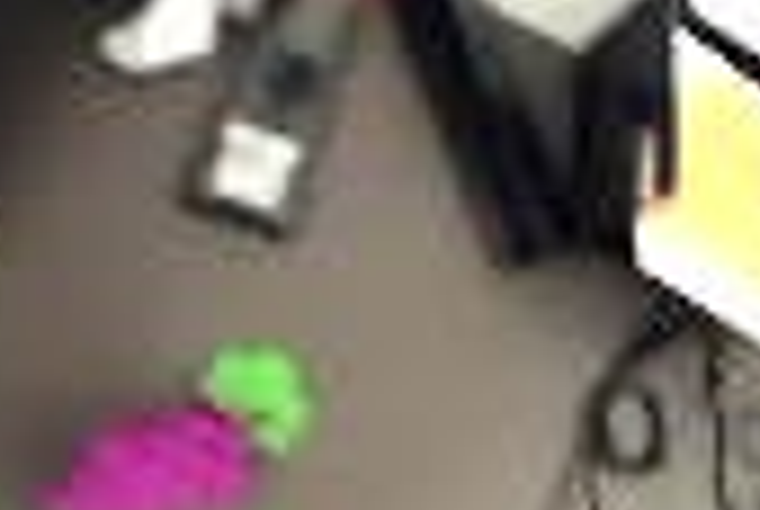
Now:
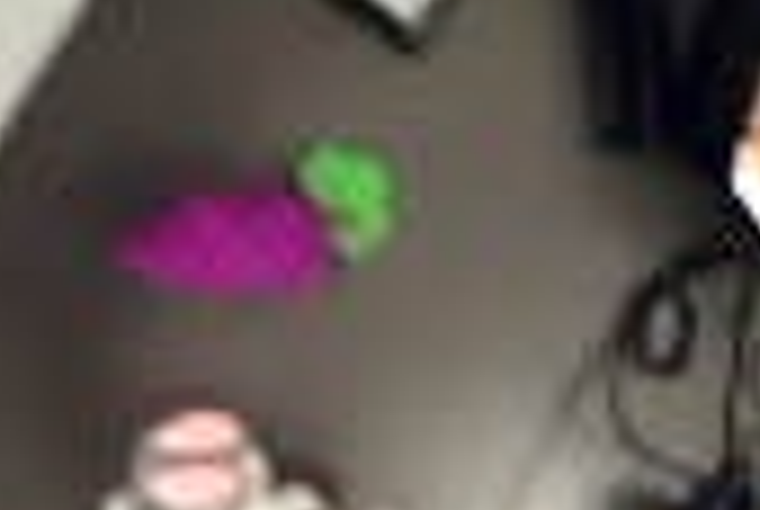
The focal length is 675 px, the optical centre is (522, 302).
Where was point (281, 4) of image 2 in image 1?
[150, 230]
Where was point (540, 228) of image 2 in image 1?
[467, 367]
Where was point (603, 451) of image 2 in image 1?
out of view
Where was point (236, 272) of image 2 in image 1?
[152, 501]
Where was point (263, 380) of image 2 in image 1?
out of view
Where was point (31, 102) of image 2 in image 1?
out of view
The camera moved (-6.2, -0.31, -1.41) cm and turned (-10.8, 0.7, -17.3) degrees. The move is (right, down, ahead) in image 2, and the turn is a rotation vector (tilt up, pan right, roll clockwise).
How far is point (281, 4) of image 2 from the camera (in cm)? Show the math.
Match in image 1: (150, 230)
Lens distortion: too large to triangulate
Estimated depth ≈ 40.4 cm
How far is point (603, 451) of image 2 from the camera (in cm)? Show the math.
Match in image 1: out of view, so can't triangulate
Estimated depth ≈ 58.2 cm
